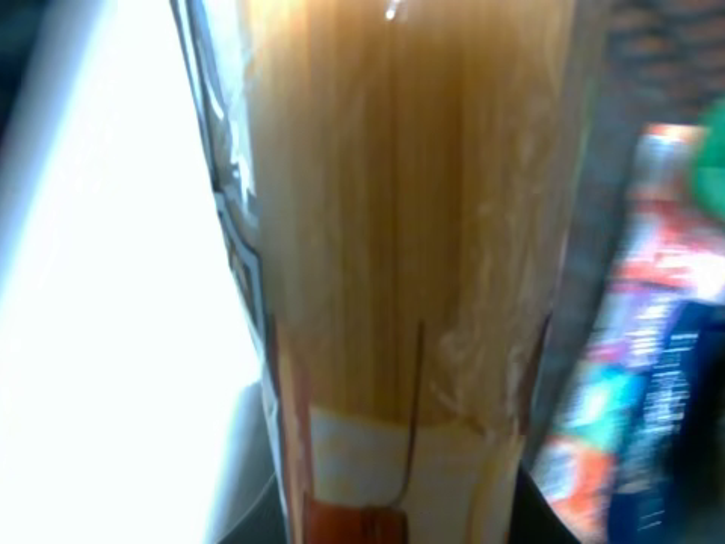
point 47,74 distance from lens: 0.309 m
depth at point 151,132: 0.313 m
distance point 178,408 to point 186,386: 0.014 m
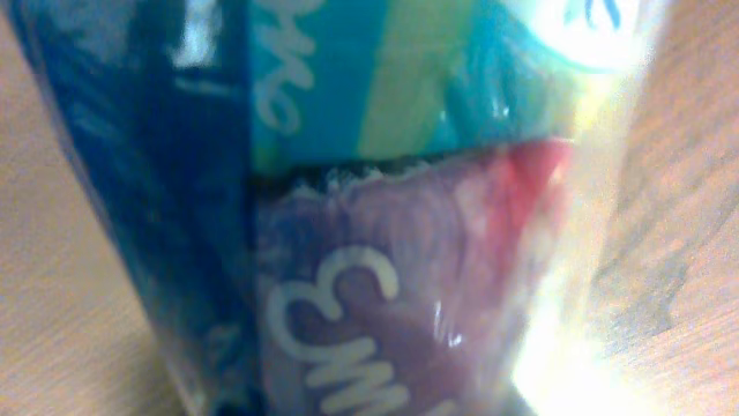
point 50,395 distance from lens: 0.154 m
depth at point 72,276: 0.139 m
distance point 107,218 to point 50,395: 0.087 m
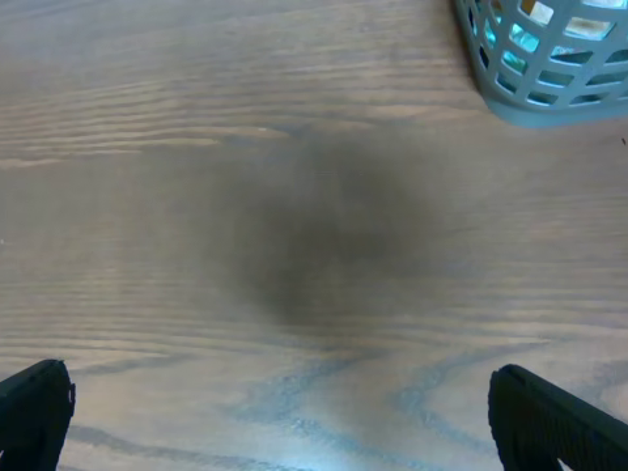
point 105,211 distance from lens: 0.360 m
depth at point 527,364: 0.294 m
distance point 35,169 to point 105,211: 0.093 m
